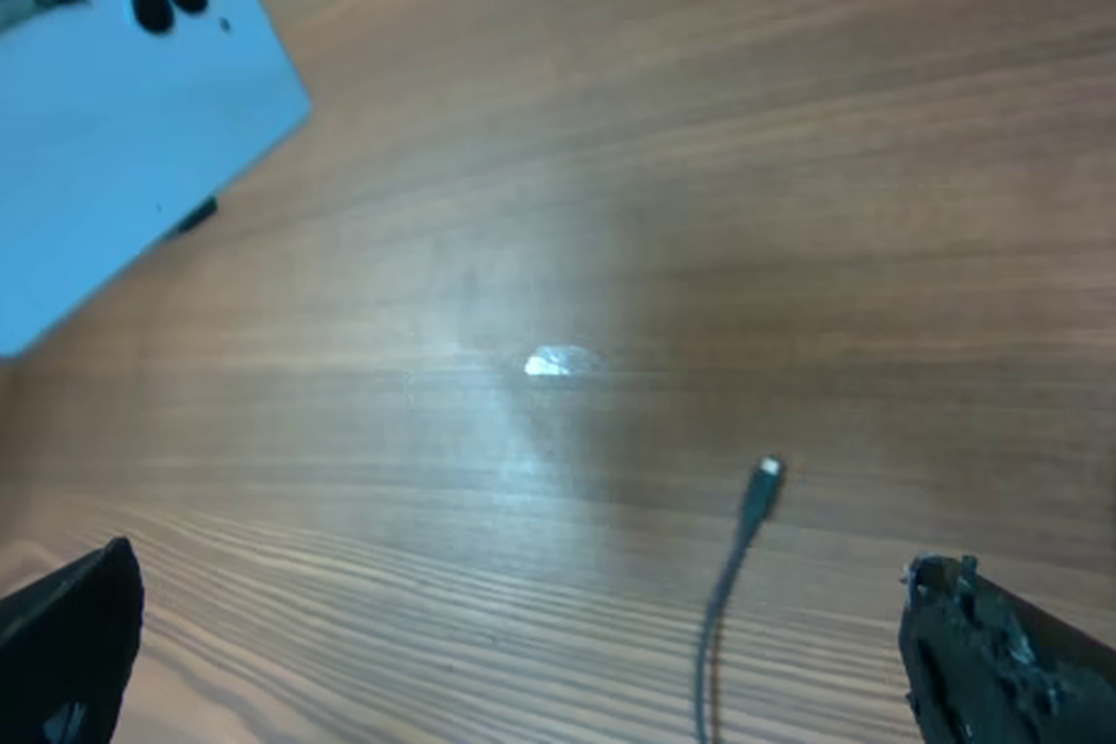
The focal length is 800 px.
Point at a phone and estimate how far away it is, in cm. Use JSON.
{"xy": [18, 165], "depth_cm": 21.4}
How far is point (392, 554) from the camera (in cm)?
51.2
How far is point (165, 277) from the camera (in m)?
0.81
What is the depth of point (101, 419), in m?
0.78
